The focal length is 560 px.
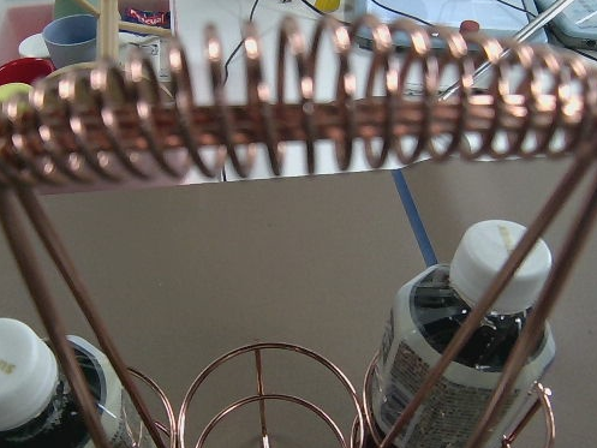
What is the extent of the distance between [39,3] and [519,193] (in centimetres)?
68.7

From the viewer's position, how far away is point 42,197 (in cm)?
51.5

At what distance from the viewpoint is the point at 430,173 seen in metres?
0.553

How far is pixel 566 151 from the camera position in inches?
3.20

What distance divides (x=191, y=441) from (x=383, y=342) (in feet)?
0.587

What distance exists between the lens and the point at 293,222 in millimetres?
502

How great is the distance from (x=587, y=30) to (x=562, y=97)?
975 mm

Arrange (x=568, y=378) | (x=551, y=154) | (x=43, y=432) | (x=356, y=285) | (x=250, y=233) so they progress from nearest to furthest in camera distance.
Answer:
(x=551, y=154) → (x=43, y=432) → (x=568, y=378) → (x=356, y=285) → (x=250, y=233)

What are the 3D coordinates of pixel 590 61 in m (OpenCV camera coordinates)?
(0.451, -0.251, 0.899)

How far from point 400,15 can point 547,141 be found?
0.922 m

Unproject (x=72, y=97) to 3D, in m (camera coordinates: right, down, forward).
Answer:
(-0.030, -0.017, 0.073)

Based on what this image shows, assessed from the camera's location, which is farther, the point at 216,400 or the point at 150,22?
the point at 150,22

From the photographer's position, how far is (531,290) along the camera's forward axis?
0.193 meters

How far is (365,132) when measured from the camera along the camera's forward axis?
3.01 inches

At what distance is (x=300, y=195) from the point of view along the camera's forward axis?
528mm

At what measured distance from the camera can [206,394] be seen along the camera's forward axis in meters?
0.385

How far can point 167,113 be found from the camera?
0.245ft

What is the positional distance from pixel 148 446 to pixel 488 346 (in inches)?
5.67

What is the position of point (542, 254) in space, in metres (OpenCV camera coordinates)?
(0.083, 0.010, 0.195)

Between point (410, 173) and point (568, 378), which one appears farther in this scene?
point (410, 173)

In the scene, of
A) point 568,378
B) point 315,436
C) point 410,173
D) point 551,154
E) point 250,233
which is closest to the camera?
point 551,154

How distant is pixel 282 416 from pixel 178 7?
2.767ft

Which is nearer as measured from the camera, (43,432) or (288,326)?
(43,432)
